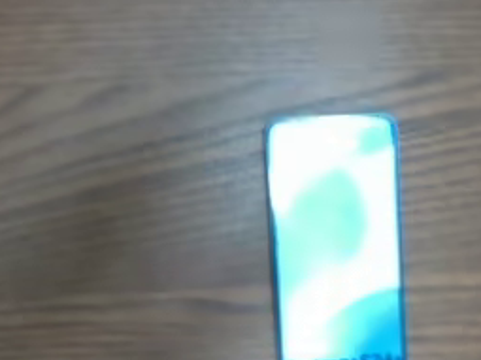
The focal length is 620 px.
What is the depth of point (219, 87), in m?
0.353
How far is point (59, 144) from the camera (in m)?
0.346
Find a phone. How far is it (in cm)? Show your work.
Pixel: (331, 153)
Edges: (272, 254), (400, 248)
Apparent size = √((400 - 272)² + (254 - 248)²) = 128 px
True size ≈ 7.6 cm
Distance from the camera = focal length · true size / apparent size = 620 · 7.6 / 128 = 36.8 cm
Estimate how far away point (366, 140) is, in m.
0.354
